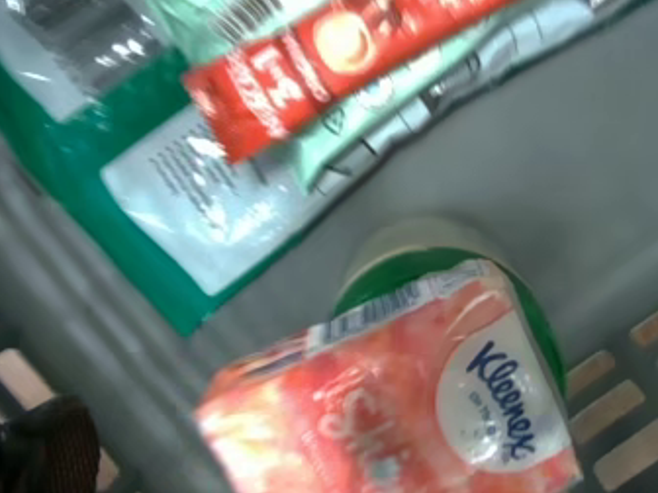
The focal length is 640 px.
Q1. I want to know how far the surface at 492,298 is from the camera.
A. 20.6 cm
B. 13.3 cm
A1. B

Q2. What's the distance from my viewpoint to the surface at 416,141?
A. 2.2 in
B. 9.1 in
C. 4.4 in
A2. B

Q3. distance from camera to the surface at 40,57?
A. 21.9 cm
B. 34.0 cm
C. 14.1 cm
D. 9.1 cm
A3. A

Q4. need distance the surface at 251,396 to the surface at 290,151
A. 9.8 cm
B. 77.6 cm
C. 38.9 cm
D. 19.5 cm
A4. A

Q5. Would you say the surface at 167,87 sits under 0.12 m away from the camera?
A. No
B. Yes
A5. A

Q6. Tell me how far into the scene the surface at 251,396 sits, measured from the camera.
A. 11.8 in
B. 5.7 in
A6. B

